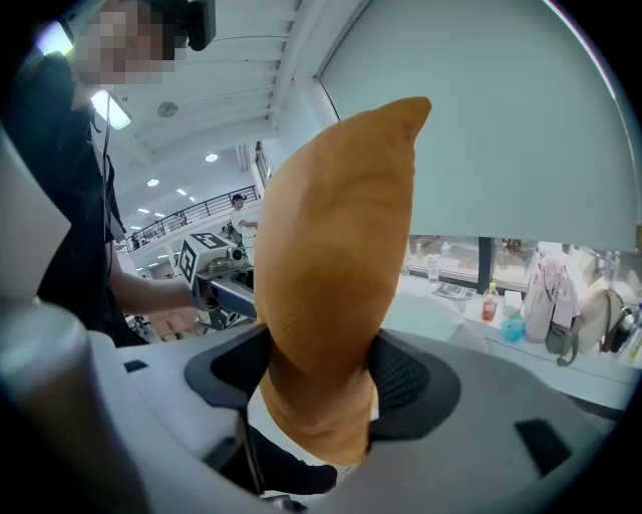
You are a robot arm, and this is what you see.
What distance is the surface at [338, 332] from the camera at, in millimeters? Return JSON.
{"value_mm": 69}
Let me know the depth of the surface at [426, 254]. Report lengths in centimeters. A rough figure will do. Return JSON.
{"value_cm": 123}
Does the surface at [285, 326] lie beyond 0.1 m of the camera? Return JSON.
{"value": false}
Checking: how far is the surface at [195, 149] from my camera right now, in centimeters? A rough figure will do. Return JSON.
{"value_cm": 157}
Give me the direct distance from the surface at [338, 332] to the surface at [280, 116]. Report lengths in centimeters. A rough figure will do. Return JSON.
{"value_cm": 267}
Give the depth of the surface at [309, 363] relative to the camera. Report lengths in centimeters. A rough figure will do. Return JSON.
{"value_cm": 7}
